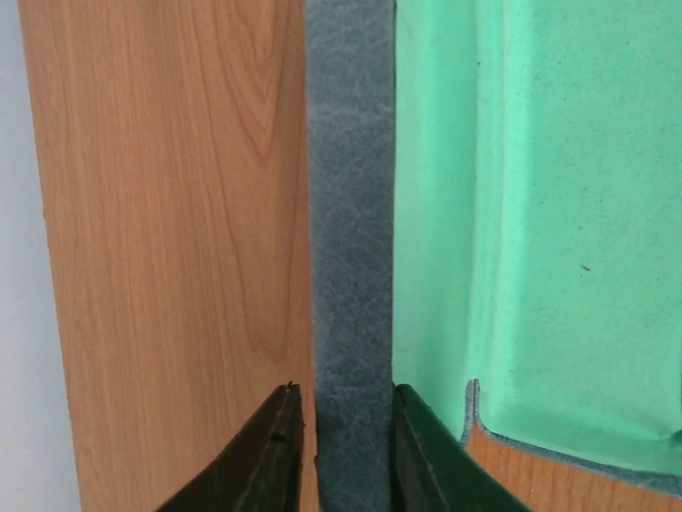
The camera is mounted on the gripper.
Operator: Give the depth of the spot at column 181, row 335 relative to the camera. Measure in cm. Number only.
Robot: 23.0
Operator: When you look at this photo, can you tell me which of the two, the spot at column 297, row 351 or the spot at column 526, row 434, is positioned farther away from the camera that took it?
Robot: spot at column 297, row 351
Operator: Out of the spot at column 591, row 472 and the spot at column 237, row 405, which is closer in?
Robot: spot at column 591, row 472
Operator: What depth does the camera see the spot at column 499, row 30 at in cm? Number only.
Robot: 12.6
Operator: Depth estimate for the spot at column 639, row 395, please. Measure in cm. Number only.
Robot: 12.4
